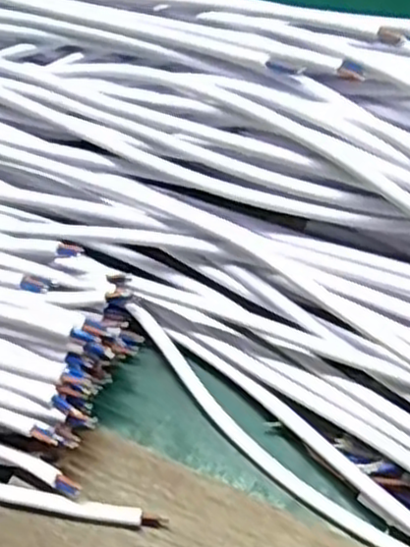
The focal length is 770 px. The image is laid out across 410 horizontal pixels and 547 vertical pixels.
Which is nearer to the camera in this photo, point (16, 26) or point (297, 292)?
point (297, 292)

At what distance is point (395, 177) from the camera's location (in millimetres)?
285

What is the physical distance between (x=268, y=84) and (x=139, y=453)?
156mm

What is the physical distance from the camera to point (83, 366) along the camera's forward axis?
0.298 metres

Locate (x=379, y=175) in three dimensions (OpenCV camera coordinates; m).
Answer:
(0.065, -0.036, 0.289)

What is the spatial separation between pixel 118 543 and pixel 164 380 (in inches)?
2.92

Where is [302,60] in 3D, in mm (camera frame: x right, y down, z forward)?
(38, -84, 306)

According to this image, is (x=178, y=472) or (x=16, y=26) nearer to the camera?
(x=178, y=472)

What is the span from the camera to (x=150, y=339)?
1.082ft

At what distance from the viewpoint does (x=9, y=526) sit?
28.8cm

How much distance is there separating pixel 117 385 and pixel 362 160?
0.449 feet

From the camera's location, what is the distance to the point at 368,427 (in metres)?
0.300

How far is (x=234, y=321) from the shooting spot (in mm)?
318

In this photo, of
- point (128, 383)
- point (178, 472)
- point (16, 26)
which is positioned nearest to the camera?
point (178, 472)

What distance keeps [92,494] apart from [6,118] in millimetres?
182

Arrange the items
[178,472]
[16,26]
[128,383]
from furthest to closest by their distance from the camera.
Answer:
[16,26]
[128,383]
[178,472]

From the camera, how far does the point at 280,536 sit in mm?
286

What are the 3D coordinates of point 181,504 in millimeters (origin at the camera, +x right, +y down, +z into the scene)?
(-9, 88, 293)

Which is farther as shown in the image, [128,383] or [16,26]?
[16,26]

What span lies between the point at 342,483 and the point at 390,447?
24mm

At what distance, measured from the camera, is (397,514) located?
11.43 inches

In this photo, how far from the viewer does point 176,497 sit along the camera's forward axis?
0.295 m
